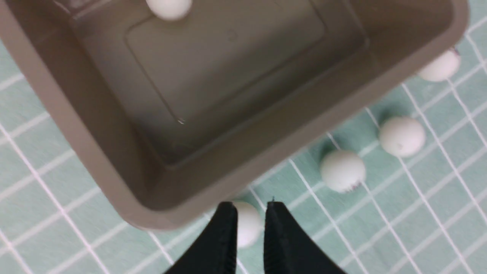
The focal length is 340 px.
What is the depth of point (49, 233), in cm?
29.2
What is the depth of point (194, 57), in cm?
31.9
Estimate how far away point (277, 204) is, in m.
0.112
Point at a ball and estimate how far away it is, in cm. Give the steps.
Pixel: (342, 169)
Edge pixels: (322, 177), (363, 164)
Span in pixels = sqrt((363 - 322)**2 + (177 - 164)**2) = 43 px
True span ~ 3.8 cm
Distance = focal length * true span / span in pixels = 340 * 3.8 / 43 = 30.0 cm
